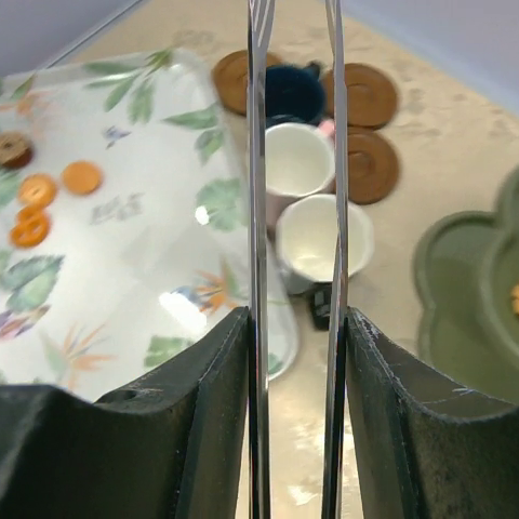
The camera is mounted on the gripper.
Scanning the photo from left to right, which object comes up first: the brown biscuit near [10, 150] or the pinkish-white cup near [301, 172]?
the brown biscuit

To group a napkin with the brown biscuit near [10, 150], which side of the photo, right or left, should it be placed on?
left

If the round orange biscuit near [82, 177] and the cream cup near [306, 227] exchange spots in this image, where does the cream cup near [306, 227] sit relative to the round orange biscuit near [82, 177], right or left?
left

